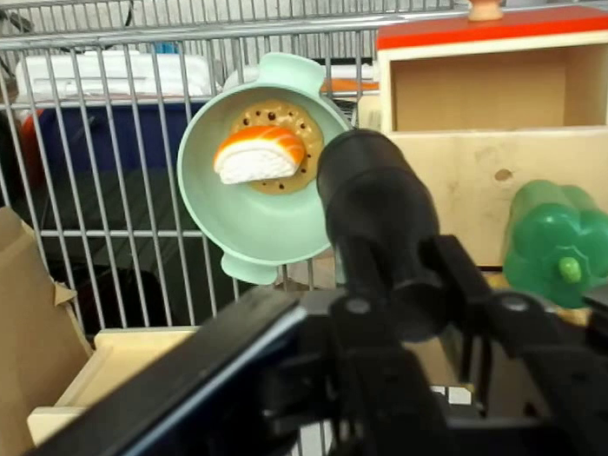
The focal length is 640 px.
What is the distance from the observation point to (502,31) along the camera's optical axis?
0.989 ft

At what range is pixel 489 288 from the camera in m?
0.14

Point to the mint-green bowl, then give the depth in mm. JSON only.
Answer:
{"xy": [275, 228], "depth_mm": 439}

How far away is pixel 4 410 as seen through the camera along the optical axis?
1.494 feet

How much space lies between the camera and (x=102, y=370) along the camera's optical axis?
19.54 inches

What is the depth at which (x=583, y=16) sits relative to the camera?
0.31 metres

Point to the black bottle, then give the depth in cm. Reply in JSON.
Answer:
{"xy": [380, 193], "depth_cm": 18.3}

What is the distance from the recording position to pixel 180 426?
0.09m

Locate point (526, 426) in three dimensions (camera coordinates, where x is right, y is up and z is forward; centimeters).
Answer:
(3.3, -2.9, 9.5)

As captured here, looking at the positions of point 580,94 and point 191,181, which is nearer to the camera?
point 580,94

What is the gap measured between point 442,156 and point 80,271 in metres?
0.34

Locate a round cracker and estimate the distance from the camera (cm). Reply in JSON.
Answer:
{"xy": [294, 116], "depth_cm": 41.6}

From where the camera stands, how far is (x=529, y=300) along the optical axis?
132 millimetres

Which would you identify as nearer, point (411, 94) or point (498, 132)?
point (498, 132)

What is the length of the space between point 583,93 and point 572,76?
28 mm

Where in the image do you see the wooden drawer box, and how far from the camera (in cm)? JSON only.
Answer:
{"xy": [468, 161], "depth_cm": 31.4}

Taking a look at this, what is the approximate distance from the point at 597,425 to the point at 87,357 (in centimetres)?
52.0

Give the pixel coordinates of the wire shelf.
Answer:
(128, 38)

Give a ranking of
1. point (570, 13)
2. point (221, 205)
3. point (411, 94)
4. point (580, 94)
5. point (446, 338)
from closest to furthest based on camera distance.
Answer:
point (446, 338) → point (570, 13) → point (580, 94) → point (411, 94) → point (221, 205)

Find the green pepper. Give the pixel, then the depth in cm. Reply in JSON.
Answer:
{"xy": [567, 241], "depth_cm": 26.3}

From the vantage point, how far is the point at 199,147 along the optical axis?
0.41m

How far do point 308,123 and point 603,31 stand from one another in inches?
7.24

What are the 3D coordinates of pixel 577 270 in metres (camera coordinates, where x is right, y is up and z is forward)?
(0.106, -0.016, 0.251)
